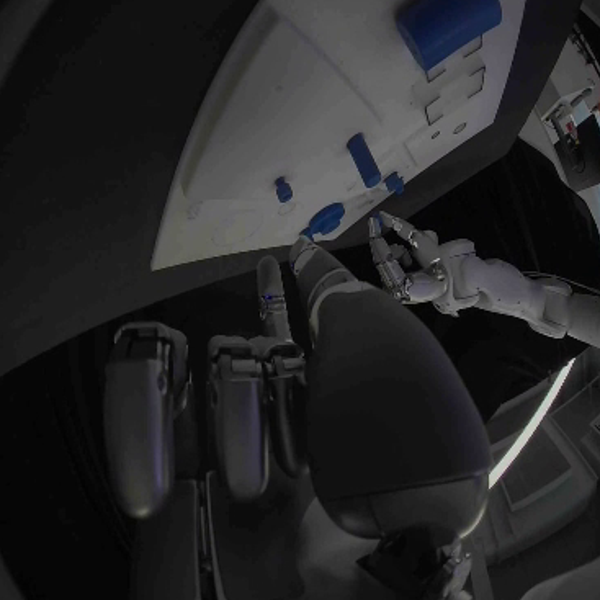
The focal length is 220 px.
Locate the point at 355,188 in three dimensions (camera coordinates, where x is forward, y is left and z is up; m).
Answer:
(0.294, -0.078, 0.128)

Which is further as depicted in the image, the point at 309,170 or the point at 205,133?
the point at 309,170

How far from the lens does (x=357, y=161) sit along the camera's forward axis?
16.8 centimetres

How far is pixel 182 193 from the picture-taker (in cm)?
14.5

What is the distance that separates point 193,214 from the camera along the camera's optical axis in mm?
173

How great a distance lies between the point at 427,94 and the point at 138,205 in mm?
240

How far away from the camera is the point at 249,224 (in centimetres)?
24.3

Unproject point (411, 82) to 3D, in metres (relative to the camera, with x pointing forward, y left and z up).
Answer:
(0.139, -0.091, 0.152)

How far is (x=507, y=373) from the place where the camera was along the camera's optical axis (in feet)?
2.950

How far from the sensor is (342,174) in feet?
0.764

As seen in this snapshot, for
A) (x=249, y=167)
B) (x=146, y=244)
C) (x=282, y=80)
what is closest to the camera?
(x=282, y=80)

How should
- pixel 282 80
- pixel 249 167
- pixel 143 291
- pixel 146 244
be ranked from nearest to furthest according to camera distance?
pixel 282 80
pixel 249 167
pixel 146 244
pixel 143 291

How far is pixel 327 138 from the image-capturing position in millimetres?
153

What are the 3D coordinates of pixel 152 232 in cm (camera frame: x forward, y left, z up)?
(16.8, 13.0, 4.8)

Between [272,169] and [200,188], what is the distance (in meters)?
0.055

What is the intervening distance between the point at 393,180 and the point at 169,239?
0.290 m

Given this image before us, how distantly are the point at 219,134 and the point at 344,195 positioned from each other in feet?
0.741

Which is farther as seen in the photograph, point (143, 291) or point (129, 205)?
point (143, 291)

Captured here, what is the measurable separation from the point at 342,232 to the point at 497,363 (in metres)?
1.161

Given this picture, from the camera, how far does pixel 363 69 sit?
11.7 cm

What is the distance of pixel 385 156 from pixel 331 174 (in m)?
0.083

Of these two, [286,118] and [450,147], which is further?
[450,147]

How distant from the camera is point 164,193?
0.469 feet
